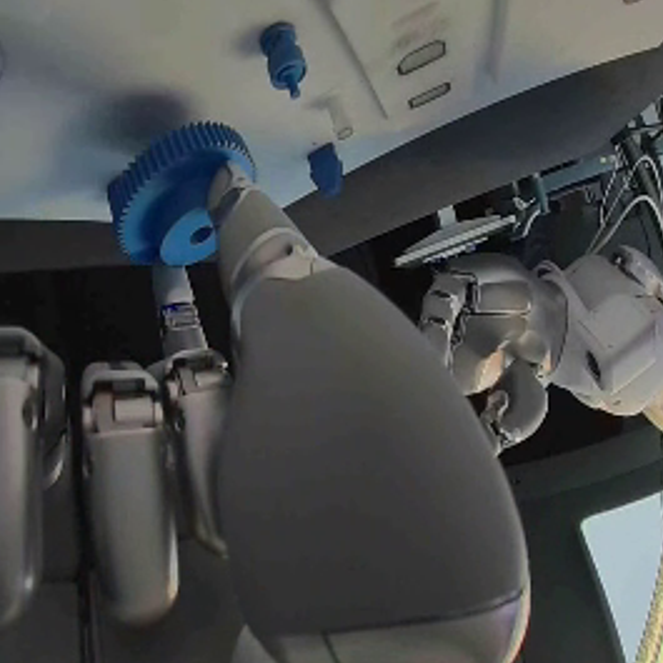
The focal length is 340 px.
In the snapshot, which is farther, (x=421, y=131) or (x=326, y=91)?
(x=421, y=131)

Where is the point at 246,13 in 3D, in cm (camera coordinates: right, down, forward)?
(-2.3, -8.2, 8.8)

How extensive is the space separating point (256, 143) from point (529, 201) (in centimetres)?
131.4

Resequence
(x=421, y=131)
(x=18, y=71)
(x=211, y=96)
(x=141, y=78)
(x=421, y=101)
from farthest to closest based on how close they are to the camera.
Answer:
(x=421, y=131), (x=421, y=101), (x=211, y=96), (x=141, y=78), (x=18, y=71)

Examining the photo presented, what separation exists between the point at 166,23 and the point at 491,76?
176 mm

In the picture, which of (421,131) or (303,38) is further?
(421,131)

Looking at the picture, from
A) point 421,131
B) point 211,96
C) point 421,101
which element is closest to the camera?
point 211,96

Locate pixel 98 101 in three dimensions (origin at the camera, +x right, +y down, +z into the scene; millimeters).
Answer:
(-79, -67, 89)

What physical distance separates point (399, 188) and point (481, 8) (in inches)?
10.04

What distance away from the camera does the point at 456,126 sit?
0.238 meters

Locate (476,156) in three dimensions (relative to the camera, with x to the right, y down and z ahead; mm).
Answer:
(155, -142, 322)

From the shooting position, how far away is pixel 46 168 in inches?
4.01

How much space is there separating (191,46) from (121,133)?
4.8 centimetres

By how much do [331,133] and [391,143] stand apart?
0.064 m

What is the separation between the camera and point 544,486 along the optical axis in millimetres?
2431

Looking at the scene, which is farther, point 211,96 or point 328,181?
point 328,181

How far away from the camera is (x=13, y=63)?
5.4cm

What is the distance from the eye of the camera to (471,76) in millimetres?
158

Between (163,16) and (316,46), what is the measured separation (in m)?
0.062

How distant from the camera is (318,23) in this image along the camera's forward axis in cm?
10.4

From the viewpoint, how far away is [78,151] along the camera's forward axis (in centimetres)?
10.5

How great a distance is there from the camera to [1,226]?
11.9 centimetres

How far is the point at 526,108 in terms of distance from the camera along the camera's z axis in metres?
0.233
